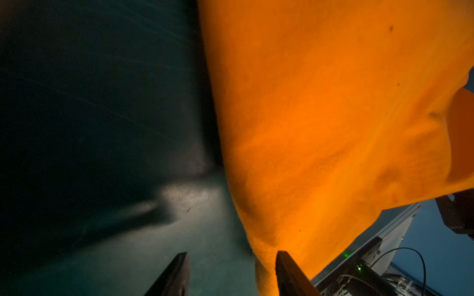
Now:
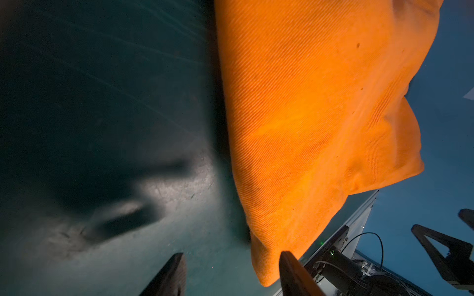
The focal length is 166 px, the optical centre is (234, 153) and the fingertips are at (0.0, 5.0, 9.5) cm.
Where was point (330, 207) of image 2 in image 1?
[354, 222]
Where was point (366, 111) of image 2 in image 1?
[404, 110]
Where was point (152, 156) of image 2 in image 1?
[140, 170]
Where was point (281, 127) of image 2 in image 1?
[283, 135]
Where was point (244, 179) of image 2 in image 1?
[238, 194]
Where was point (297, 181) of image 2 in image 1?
[304, 199]
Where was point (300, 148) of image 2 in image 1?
[310, 160]
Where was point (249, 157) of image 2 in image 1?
[242, 171]
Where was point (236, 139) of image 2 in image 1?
[227, 151]
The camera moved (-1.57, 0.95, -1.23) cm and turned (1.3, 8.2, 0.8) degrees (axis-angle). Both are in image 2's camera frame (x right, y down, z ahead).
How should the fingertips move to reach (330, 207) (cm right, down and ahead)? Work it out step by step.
Match in image 1: (354, 222)
Lens distortion: small
Corrected for the turn = (354, 222) rotated by (-1.3, -8.2, -0.8) degrees = (323, 219)
Disparity in y = 219 - 207 = 12 px
Pixels from centre = 219 - 153 = 66 px
Depth = (focal length * move down - pixels from centre * move ahead) / disparity = (166 * 0.95 - 66 * (-1.23)) / 12 = (157.7 - (-81.18)) / 12 = 238.88 / 12 = 19.9 cm
Right of the camera: about 11.5 cm
Down from the camera: about 6.0 cm
From the fingertips = (right, down, depth) - fingertips = (11.5, 6.0, 19.9) - (0.0, 5.0, 9.5) = (11.5, 1.0, 10.4) cm
Would the fingertips close on that exact spot? no
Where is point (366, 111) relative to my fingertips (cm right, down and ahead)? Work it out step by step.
Match in image 1: (404, 110)
Lens distortion: small
Corrected for the turn = (404, 110) rotated by (-1.3, -8.2, -0.8) degrees = (360, 117)
Disparity in x = 360 - 366 = -6 px, too small to triangulate
Depth by eye: about 17.5 cm
Right of the camera: about 14.0 cm
Down from the camera: about -4.2 cm
From the fingertips = (right, down, depth) - fingertips = (14.0, -4.2, 17.5) - (0.0, 5.0, 9.5) = (14.0, -9.2, 8.0) cm
Would the fingertips close on that exact spot? no
